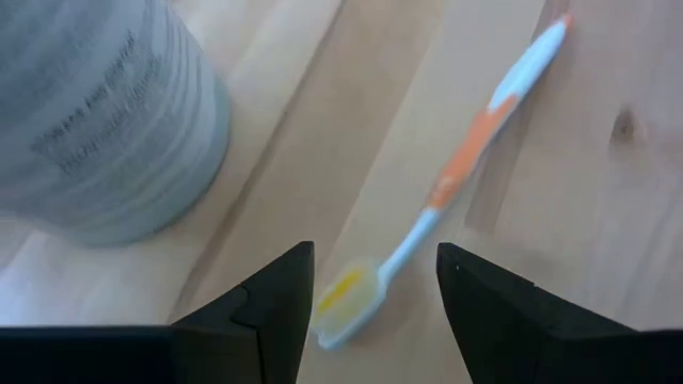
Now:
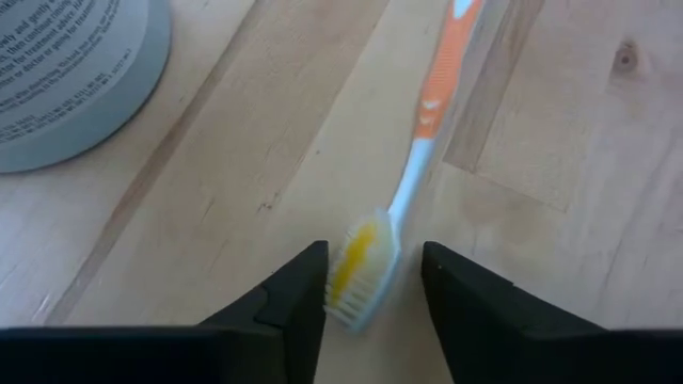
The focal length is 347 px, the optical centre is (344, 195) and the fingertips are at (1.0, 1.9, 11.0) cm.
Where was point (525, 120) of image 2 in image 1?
[535, 189]
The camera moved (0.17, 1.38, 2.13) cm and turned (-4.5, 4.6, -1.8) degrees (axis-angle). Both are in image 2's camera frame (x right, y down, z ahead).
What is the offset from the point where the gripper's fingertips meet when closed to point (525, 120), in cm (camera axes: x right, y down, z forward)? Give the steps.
In image 1: (535, 189)
Lens distortion: small
Corrected for the turn = (535, 189) rotated by (4.5, -4.6, 1.8) degrees = (501, 168)
Disparity in y = 168 - 120 = 48 px
Pixels from centre = 168 - 195 = -27 px
Depth = (focal length · move down - pixels from centre · move ahead) / disparity = (347 · 1.38 - (-27) · 2.13) / 48 = (478.86 - (-57.51)) / 48 = 536.37 / 48 = 11.2 cm
Right of the camera = (x - centre x) · depth / focal length = (525 - 344) · 11.2 / 347 = 5.8 cm
Down from the camera = (y - centre y) · depth / focal length = (120 - 195) · 11.2 / 347 = -2.4 cm
Offset = (right, down, depth) - fingertips = (5.8, -2.4, 11.2) - (1.0, 1.9, 11.0) = (4.8, -4.3, 0.2) cm
Would the fingertips close on that exact spot? no
